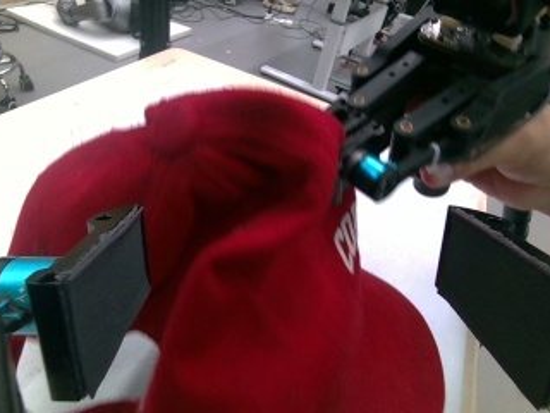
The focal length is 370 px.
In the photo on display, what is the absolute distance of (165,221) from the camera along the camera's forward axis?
136 millimetres

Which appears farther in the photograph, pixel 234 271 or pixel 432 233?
pixel 432 233

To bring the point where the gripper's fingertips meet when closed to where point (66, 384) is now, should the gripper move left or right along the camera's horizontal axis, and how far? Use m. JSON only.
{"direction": "left", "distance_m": 0.043}

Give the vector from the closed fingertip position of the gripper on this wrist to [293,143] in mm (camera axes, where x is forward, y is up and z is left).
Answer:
(15, 29, -2)

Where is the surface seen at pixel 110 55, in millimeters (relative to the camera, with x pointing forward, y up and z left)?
(2007, 831, 908)

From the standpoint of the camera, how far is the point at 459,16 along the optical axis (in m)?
0.182

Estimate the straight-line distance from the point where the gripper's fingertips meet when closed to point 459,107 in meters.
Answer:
0.106

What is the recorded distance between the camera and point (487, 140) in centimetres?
17.1

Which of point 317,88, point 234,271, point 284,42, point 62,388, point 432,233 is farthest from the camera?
point 284,42

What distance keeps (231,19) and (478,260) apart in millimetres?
3169

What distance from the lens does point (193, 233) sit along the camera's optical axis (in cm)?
14.2

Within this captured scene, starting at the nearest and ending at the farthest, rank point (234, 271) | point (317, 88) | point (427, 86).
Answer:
1. point (234, 271)
2. point (427, 86)
3. point (317, 88)

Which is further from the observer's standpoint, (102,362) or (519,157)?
(519,157)

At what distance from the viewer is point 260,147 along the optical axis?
12.9 centimetres

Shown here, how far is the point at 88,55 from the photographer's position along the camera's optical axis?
199.5 cm

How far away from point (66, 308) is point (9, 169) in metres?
0.385

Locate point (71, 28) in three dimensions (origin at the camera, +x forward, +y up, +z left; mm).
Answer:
(2158, 1066, 1220)

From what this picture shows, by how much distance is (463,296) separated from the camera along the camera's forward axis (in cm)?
8.5

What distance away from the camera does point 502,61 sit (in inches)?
6.79

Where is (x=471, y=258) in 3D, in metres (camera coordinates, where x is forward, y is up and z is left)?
(0.083, -0.011, -0.043)

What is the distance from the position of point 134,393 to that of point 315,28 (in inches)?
129.41

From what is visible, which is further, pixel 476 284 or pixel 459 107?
pixel 459 107

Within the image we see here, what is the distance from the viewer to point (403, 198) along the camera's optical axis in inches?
18.18

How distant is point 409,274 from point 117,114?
0.398m

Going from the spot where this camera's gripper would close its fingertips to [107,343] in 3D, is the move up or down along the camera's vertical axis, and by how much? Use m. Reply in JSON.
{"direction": "down", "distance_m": 0.022}

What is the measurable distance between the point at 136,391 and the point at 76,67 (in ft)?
6.779

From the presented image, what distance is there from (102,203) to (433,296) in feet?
1.038
